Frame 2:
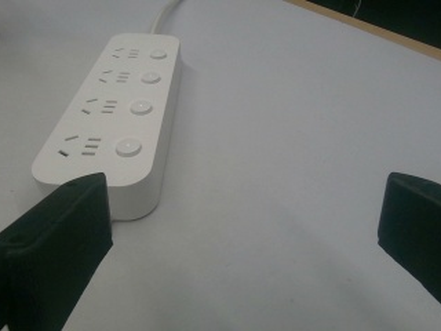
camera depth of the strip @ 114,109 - 0.207 m.
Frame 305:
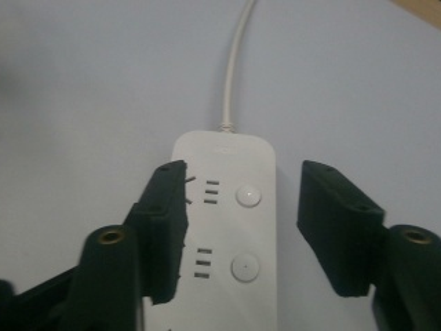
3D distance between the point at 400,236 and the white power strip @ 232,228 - 0.109 m.
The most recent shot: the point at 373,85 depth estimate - 0.289 m.
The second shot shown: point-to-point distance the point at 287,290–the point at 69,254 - 0.138 m.
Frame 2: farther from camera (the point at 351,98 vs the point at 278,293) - The point at 351,98.
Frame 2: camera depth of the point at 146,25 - 0.397 m.
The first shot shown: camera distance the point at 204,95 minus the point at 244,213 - 0.093 m.
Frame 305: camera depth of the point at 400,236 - 0.067 m.
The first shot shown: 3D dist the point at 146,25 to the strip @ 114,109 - 0.243 m.
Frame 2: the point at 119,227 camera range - 0.176 m.
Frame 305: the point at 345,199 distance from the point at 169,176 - 0.050 m.
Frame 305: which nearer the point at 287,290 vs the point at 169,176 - The point at 169,176.
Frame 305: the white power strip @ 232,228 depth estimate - 0.169 m.
